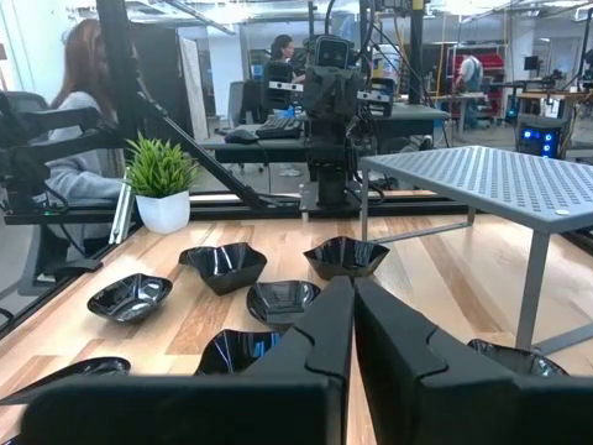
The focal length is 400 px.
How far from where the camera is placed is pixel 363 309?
0.09m

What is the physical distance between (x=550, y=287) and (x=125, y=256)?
0.59 meters

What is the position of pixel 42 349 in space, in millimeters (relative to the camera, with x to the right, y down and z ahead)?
(-255, 127, 409)

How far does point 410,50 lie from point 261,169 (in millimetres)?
797

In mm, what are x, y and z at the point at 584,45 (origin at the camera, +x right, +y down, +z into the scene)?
(2828, -1737, 3721)

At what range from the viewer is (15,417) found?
324 millimetres

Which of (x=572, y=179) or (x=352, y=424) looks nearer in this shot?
(x=352, y=424)

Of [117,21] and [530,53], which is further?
[530,53]

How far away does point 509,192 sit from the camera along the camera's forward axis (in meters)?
0.39

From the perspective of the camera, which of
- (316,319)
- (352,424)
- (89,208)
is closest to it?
(316,319)

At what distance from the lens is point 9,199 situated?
0.79 m

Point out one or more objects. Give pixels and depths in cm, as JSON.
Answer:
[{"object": "table", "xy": [536, 186], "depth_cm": 40.5}]

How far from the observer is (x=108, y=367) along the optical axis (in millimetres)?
367

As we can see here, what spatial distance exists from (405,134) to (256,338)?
3.383 ft

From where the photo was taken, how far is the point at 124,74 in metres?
0.69

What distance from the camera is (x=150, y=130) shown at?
2.363 feet

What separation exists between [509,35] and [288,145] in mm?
3794

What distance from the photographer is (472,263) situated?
54.2cm
